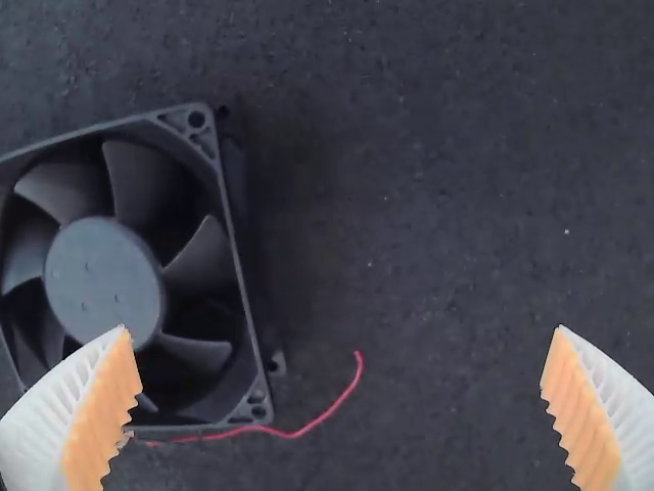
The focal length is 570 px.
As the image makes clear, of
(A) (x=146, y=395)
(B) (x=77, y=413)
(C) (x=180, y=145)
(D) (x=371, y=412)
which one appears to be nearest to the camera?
(B) (x=77, y=413)

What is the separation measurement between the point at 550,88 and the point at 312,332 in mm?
112

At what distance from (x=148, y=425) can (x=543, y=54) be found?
0.564 feet

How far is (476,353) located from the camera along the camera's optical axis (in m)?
0.18

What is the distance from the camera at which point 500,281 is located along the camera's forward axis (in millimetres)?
178

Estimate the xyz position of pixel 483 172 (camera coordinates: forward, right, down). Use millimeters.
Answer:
(168, 46, -26)

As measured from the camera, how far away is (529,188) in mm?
168

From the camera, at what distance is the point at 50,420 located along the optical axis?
0.304 feet

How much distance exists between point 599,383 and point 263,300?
0.11 meters

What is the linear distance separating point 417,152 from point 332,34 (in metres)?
0.04

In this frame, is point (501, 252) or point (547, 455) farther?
point (547, 455)

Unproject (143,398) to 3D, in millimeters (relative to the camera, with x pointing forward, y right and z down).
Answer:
(166, -61, 45)

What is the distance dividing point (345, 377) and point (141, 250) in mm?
83

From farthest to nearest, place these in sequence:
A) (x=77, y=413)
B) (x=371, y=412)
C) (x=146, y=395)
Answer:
1. (x=371, y=412)
2. (x=146, y=395)
3. (x=77, y=413)

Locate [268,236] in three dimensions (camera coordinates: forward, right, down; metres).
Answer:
(0.177, -0.021, -0.007)

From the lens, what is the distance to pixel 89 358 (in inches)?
4.35

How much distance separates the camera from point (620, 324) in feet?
0.59

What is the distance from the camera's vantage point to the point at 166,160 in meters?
0.15

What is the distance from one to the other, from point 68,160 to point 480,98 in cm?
12.6

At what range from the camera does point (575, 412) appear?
106 mm

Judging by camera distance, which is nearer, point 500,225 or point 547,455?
point 500,225

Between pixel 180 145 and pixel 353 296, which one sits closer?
pixel 180 145

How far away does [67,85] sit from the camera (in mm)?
165
